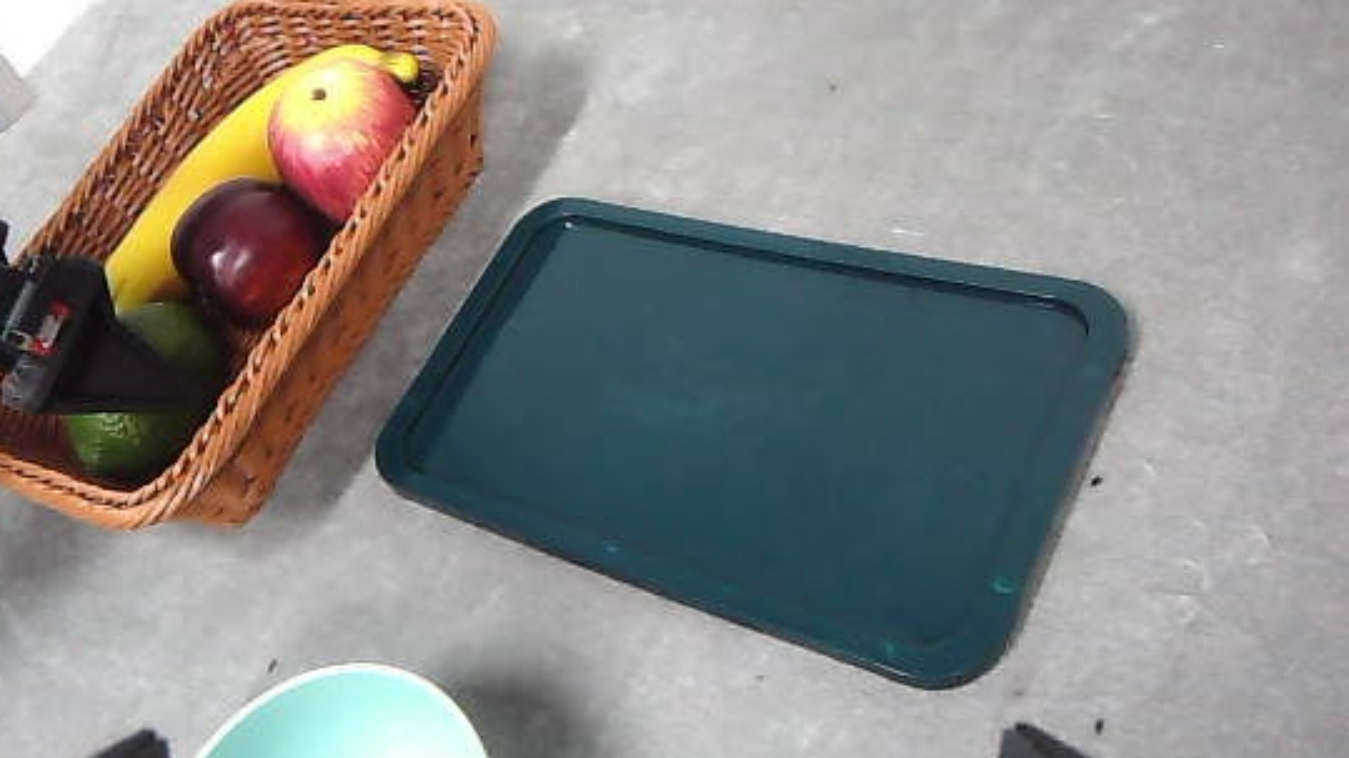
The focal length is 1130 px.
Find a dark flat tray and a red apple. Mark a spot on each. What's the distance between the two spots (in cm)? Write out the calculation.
Dark flat tray: at (752, 431), depth ≈ 42.7 cm
Red apple: at (341, 133), depth ≈ 49.9 cm
Offset in the image plane ≈ 21.8 cm
Depth offset = 49.9 - 42.7 = 7.2 cm
Distance = sqrt(offset in the image plane^2 + depth offset^2) = sqrt(21.8^2 + 7.2^2) = 23.0 cm
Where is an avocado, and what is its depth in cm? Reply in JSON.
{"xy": [141, 426], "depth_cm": 47.1}
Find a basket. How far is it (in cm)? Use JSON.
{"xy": [326, 298], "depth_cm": 45.9}
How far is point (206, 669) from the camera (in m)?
0.464
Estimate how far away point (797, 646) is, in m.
0.381
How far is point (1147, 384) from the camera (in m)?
0.386
